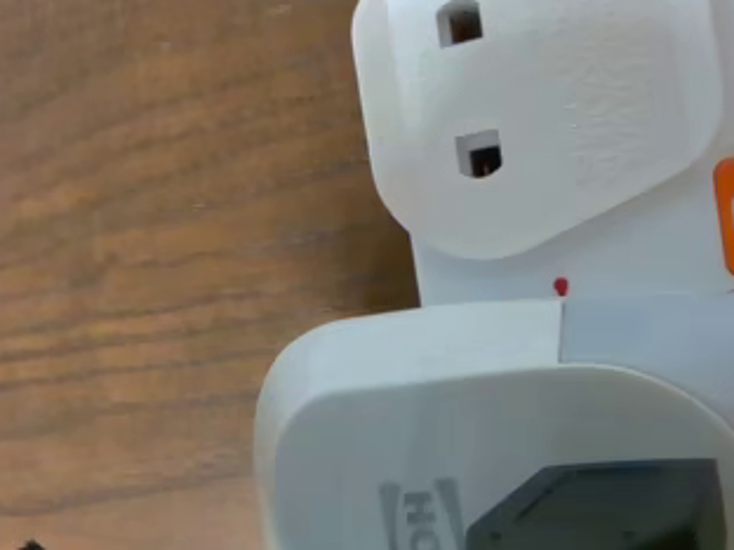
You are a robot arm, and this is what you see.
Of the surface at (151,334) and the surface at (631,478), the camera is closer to the surface at (631,478).
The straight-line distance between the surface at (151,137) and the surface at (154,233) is 1.9 cm.
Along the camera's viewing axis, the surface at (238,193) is 15.2 cm out.
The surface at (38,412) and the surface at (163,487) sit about 3.5 cm from each other.
